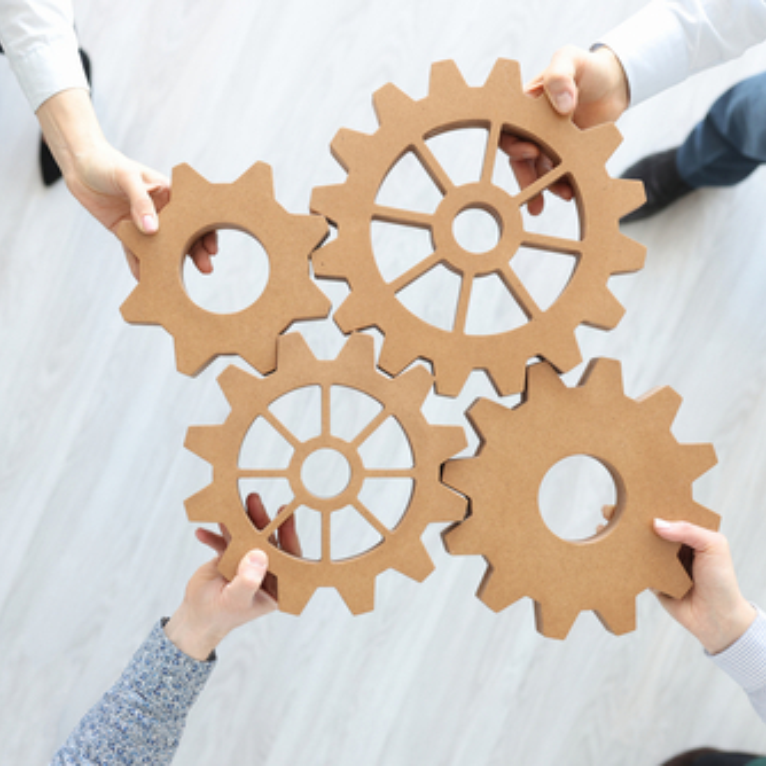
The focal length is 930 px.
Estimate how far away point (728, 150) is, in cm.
127.2
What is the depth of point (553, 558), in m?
0.872
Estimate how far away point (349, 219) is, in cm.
85.6
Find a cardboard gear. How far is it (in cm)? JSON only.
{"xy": [491, 200], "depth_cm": 87.1}
